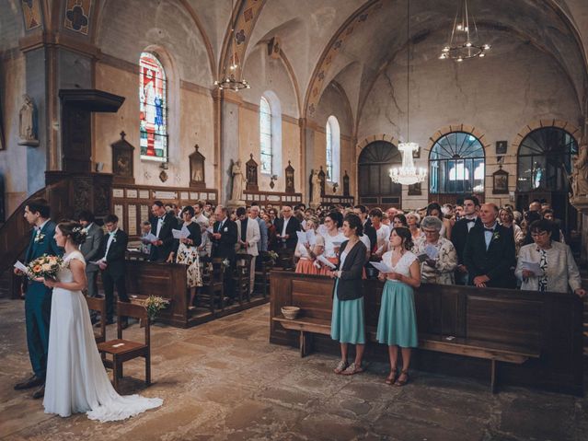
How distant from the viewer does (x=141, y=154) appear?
501 inches

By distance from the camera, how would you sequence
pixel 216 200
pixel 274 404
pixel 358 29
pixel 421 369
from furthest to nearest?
pixel 358 29 > pixel 216 200 > pixel 421 369 > pixel 274 404

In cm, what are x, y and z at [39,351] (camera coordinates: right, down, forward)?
(-258, 132, 462)

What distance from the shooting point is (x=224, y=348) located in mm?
5948

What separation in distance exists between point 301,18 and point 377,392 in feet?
49.5

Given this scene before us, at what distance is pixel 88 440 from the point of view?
3574 millimetres

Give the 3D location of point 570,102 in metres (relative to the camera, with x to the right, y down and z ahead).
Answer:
(11.39, -4.84, 18.79)

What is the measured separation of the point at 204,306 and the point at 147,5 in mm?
8788

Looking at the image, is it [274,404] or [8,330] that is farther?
[8,330]

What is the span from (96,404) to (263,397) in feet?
4.92

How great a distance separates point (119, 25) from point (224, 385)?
34.1 feet

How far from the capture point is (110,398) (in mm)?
4117

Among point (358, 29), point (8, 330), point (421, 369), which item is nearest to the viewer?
point (421, 369)

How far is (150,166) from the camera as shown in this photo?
12857mm

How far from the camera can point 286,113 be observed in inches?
724

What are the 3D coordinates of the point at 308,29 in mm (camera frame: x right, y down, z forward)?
(556, -7224, 17257)

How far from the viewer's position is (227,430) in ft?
12.3

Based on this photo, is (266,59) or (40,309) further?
(266,59)

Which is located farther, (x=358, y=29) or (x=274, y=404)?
(x=358, y=29)

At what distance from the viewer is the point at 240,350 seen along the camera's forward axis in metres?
5.87

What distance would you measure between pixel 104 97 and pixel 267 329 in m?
6.42

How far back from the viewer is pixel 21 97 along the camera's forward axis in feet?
35.5

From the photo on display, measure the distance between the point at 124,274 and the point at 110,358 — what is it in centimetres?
188
